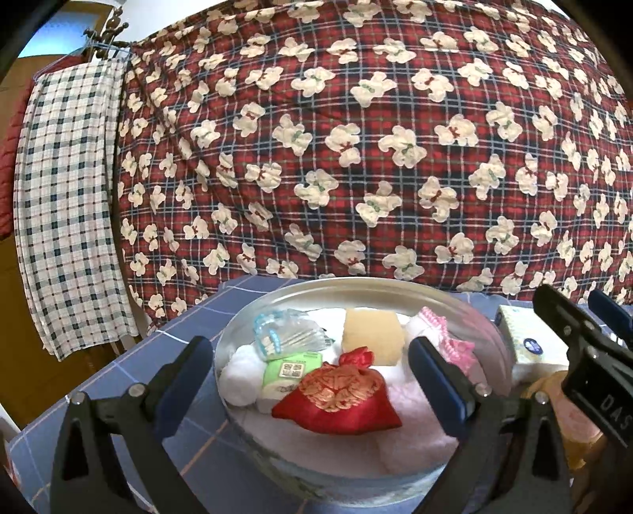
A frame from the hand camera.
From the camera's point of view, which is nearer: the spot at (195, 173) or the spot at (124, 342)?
spot at (195, 173)
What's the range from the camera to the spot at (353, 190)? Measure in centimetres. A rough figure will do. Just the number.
39
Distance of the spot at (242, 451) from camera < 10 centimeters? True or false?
false
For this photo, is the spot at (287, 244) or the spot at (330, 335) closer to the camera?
spot at (330, 335)
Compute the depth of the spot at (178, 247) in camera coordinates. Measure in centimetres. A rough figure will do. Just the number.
58
